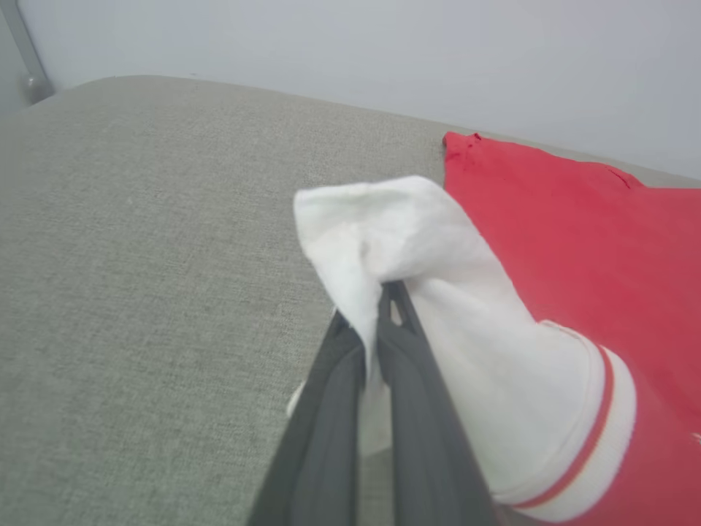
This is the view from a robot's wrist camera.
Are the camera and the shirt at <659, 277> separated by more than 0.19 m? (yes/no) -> Yes.
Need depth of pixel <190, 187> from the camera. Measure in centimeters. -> Around 26.7 cm.
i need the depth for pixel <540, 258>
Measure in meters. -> The camera is 0.245 m from pixel <540, 258>.
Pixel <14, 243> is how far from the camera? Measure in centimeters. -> The camera is 22.4 cm from pixel <14, 243>.
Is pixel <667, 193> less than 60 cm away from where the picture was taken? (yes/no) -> Yes.
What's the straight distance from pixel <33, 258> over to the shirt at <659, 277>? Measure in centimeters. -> Straight line: 41.2 cm.
